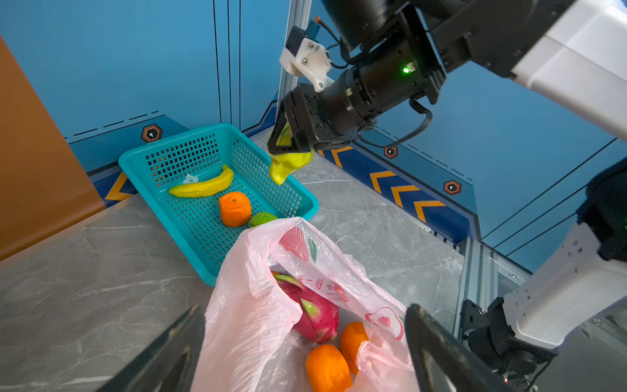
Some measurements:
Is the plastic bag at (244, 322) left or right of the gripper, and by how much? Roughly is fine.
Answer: Left: 7 centimetres
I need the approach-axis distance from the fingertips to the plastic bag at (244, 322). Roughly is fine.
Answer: 11 centimetres
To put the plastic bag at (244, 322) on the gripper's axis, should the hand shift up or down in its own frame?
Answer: Down
